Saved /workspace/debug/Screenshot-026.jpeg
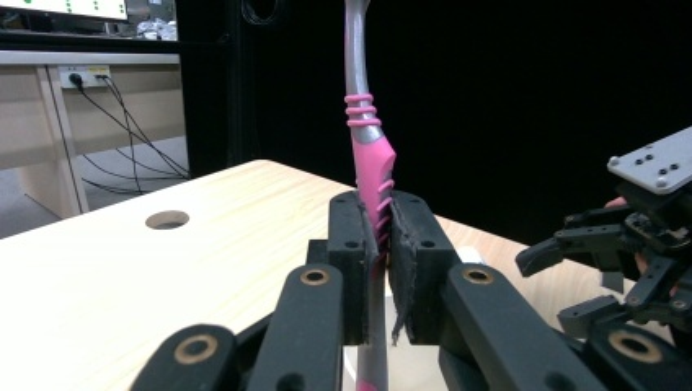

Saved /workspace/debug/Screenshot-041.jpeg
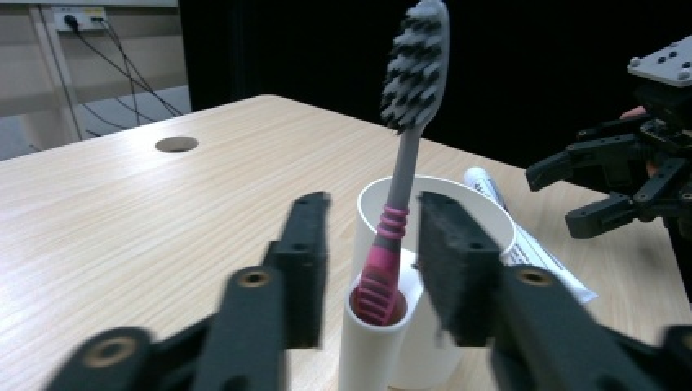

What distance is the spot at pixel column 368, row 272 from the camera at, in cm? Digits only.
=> 9.7
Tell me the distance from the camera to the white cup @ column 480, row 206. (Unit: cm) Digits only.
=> 19.1
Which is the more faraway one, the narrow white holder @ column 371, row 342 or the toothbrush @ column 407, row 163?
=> narrow white holder
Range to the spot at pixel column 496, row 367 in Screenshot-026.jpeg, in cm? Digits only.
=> 5.0
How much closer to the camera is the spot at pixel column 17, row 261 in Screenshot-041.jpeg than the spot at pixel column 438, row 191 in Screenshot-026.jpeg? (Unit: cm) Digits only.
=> 68.5
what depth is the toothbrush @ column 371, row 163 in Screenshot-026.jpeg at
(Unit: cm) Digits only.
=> 9.7
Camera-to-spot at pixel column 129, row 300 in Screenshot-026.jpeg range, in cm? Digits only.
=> 30.5
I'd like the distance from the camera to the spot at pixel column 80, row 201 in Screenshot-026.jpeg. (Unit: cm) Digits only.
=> 146.9
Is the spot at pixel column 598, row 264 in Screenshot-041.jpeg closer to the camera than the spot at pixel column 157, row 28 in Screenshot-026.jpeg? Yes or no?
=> Yes
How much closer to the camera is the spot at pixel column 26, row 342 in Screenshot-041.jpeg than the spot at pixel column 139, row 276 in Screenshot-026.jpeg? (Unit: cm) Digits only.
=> 13.9
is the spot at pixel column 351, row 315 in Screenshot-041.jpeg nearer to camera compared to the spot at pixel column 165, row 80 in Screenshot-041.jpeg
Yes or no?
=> Yes
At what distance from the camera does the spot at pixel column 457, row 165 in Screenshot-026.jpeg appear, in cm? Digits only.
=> 88.5
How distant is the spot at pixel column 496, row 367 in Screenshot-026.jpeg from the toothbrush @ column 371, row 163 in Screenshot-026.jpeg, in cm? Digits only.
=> 5.9
